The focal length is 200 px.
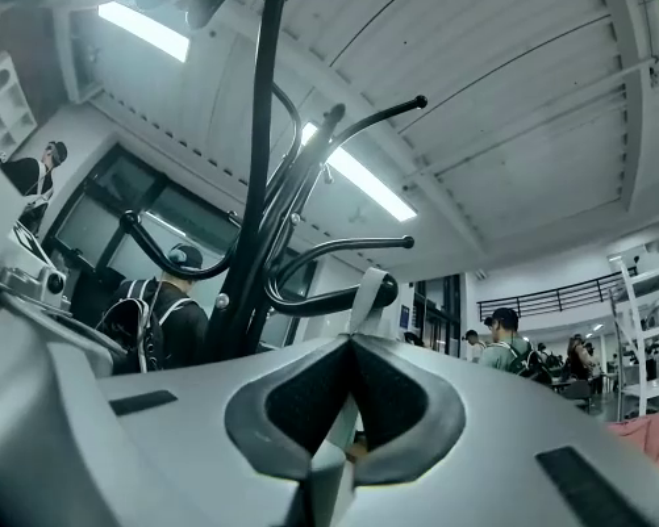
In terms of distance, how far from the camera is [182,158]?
208.6cm

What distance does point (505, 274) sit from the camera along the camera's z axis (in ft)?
16.423

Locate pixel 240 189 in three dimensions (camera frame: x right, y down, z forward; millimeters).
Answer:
(-1232, -967, 2481)

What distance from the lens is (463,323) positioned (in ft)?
18.394

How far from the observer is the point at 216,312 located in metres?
0.151

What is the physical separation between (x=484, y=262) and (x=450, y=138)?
1.871 metres

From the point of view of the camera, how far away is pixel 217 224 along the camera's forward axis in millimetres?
2718

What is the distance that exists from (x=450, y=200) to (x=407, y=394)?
2.115 metres

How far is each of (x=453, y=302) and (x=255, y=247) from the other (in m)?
7.044

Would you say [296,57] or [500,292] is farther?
[500,292]

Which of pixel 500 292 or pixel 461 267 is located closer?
pixel 461 267

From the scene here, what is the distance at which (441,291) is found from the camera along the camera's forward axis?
5571mm

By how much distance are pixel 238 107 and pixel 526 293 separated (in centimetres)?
752.4

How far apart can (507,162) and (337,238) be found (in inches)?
95.41

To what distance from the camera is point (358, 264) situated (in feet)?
10.957

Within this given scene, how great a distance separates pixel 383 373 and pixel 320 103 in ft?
5.699

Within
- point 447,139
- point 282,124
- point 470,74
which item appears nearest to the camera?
point 470,74

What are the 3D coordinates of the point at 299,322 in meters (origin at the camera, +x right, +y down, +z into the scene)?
(-0.455, 0.886, 2.958)

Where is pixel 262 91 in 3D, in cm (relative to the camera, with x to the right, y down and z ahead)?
(-5.1, -12.0, 10.8)

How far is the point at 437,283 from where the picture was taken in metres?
5.488

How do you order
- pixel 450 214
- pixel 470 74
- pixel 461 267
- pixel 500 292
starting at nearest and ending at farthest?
1. pixel 470 74
2. pixel 450 214
3. pixel 461 267
4. pixel 500 292

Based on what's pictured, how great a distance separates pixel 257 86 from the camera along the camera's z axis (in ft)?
0.346

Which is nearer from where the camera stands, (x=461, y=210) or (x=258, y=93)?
(x=258, y=93)
